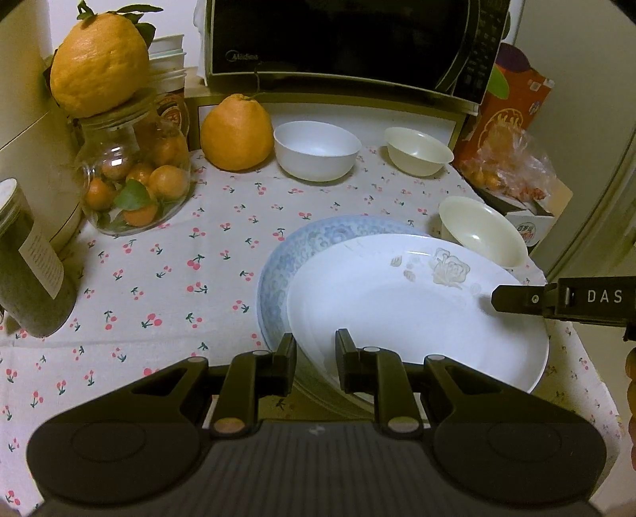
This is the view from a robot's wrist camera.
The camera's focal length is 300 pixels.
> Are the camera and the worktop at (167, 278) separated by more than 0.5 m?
no
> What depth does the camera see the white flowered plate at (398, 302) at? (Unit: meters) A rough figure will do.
0.21 m, roughly.
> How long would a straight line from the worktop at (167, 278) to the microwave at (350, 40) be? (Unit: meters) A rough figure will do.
Somewhere around 0.35 m.
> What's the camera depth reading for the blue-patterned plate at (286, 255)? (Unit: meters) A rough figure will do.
Close to 0.22 m.
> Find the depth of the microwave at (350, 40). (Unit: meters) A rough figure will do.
I'd say 0.29 m.
